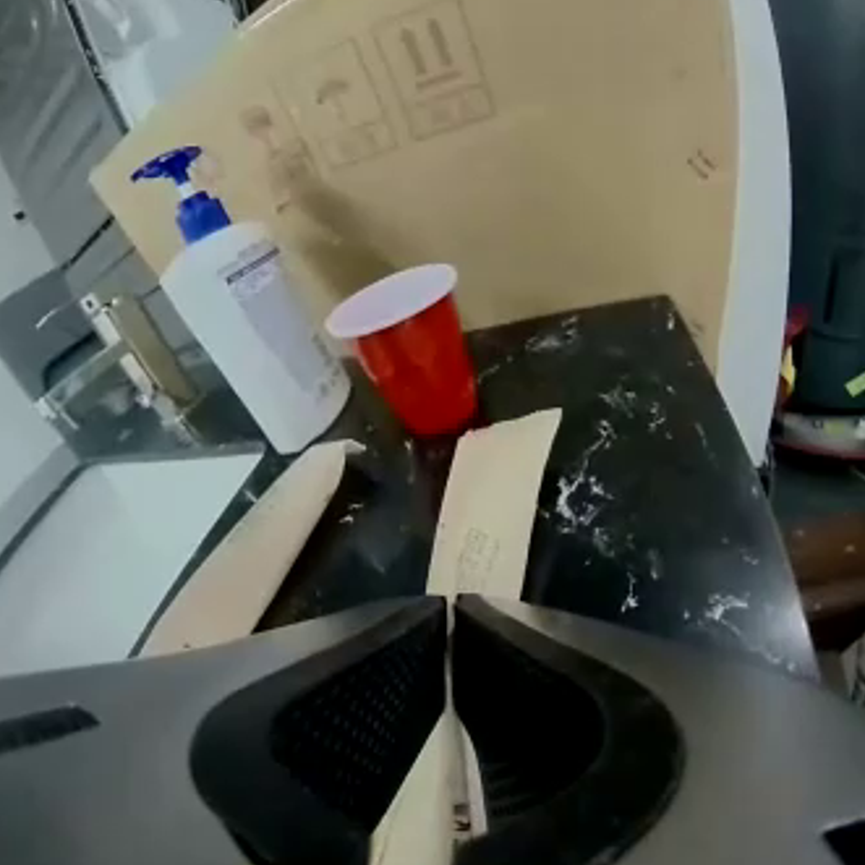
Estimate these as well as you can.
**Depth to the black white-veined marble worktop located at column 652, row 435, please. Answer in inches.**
About 6.9 inches.

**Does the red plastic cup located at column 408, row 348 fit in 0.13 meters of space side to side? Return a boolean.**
True

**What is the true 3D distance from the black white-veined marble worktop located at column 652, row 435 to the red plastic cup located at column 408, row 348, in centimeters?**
About 12.2 centimeters.

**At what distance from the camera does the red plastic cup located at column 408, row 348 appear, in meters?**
About 0.188 meters.

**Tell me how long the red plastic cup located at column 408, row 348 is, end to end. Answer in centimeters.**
About 9.4 centimeters.

